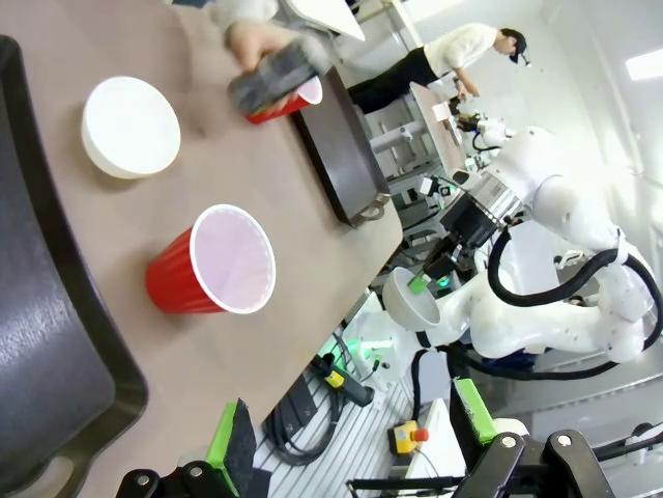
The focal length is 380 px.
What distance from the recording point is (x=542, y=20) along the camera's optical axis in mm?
2669

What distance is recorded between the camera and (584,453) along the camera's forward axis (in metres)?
0.068

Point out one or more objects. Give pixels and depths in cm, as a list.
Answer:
- white bowl (128, 127): 33.5 cm

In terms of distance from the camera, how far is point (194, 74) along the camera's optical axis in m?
0.500

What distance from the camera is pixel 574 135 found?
3059 mm

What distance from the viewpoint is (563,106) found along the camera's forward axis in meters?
2.990

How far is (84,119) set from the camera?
10.98 inches

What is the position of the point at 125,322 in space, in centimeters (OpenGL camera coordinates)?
(-19.6, -6.4, -33.4)

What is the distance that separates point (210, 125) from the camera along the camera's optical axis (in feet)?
1.667

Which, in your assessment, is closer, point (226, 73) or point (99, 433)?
point (99, 433)

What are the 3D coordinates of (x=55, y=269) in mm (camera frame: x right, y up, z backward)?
(-237, -11, -274)

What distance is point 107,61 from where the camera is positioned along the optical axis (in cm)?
36.4

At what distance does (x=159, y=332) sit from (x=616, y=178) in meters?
4.217

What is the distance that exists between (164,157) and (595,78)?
13.044 feet

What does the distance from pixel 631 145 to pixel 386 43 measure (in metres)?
2.616

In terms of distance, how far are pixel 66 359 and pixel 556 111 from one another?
4066mm

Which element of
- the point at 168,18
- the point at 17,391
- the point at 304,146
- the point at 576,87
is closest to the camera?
the point at 17,391

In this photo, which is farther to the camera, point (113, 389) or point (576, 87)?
point (576, 87)
